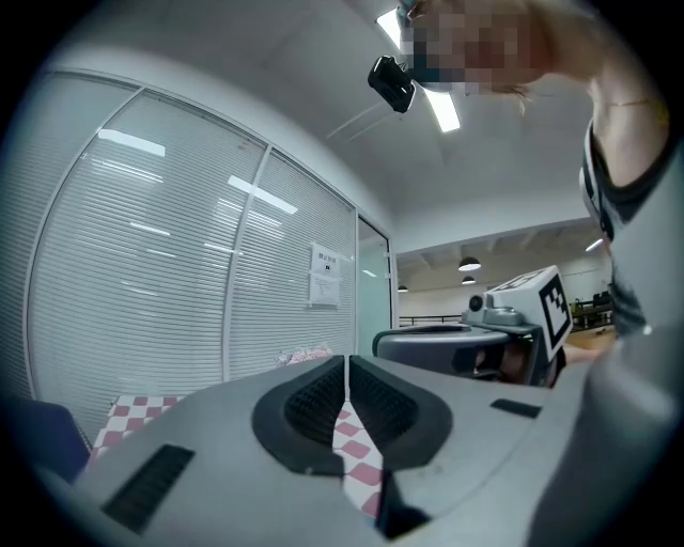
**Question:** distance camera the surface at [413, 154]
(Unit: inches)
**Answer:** approx. 84.5 inches

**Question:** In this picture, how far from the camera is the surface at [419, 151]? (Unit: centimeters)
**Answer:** approx. 206.8 centimeters

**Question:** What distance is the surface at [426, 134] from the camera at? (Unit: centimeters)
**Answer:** approx. 176.5 centimeters

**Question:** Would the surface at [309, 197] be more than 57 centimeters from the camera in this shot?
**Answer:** yep

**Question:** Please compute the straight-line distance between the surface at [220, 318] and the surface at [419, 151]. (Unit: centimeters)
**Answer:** approx. 316.5 centimeters

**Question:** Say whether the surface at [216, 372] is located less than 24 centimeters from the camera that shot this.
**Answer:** nope

